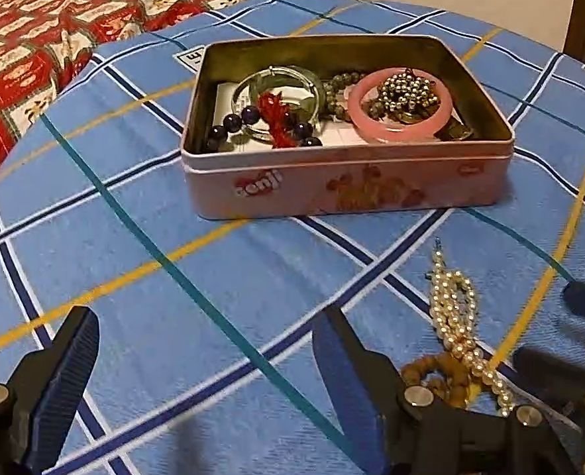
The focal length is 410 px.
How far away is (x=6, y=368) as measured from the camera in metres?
0.159

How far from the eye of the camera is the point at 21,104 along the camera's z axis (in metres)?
0.358

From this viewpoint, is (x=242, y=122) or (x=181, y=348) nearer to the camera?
(x=181, y=348)

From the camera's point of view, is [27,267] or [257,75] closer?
[27,267]

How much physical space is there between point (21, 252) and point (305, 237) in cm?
17.2

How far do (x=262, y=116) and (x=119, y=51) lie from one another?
0.200 meters

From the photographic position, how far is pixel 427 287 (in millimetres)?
207

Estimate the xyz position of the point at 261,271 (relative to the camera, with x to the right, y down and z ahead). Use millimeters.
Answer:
(-16, 18, 215)

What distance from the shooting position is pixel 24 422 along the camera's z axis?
2.39 inches

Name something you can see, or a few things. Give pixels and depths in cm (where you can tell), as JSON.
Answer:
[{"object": "brown bead bracelet", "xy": [430, 375]}, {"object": "pearl necklace", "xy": [457, 315]}, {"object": "pink bangle", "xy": [398, 129]}, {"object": "blue checked cloth", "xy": [199, 269], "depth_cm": 21.5}, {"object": "red tassel", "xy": [276, 120], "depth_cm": 26.2}, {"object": "open pink tin", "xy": [344, 183], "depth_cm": 22.5}]

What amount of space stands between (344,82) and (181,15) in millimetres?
296

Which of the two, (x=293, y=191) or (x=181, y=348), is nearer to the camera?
(x=181, y=348)

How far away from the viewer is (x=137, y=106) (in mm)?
310

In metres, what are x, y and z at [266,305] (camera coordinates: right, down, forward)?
(-0.012, 0.034, 0.202)

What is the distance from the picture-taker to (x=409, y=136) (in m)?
0.262

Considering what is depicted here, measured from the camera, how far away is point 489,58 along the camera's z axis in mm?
357

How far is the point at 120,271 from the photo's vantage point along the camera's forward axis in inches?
8.20

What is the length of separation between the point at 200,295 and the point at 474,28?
1.398 ft
